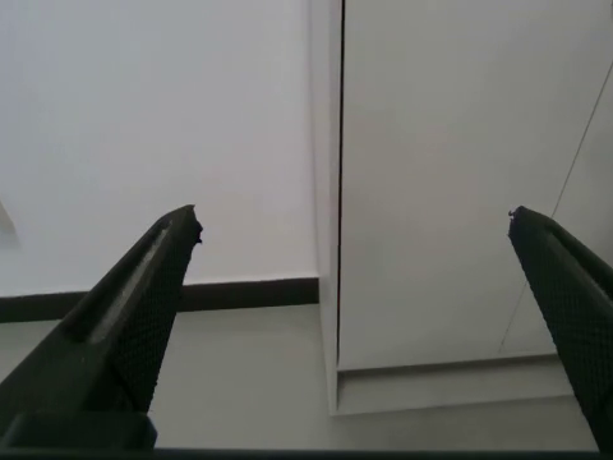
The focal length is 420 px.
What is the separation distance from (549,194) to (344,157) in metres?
0.258

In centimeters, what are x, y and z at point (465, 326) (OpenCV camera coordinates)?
(24.1, 14.6, 61.7)

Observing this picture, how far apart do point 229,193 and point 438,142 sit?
44.0 centimetres

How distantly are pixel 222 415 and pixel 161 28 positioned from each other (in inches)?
25.39

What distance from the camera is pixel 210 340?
0.856m

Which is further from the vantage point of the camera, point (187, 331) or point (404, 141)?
point (187, 331)

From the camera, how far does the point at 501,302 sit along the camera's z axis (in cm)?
59.1

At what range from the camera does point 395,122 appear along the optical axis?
0.405 meters

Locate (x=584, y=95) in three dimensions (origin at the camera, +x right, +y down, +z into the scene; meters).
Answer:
(0.281, -0.136, 0.406)

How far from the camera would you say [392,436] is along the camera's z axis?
2.345 ft

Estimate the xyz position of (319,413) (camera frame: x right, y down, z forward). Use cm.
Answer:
(2.4, 33.3, 74.6)

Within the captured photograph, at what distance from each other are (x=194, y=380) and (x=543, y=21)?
77.2cm

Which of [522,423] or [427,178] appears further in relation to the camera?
[522,423]

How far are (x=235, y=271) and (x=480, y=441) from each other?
1.827ft

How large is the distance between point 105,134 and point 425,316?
583 mm

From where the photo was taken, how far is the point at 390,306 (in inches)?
22.36

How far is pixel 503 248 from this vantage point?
1.716 ft

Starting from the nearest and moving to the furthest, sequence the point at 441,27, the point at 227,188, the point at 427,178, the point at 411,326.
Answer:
1. the point at 441,27
2. the point at 427,178
3. the point at 411,326
4. the point at 227,188

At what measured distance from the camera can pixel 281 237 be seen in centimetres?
82.5

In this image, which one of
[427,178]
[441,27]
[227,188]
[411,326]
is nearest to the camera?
[441,27]

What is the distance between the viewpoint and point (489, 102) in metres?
0.402

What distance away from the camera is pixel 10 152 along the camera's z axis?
2.289ft

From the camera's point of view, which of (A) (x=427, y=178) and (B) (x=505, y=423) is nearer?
(A) (x=427, y=178)
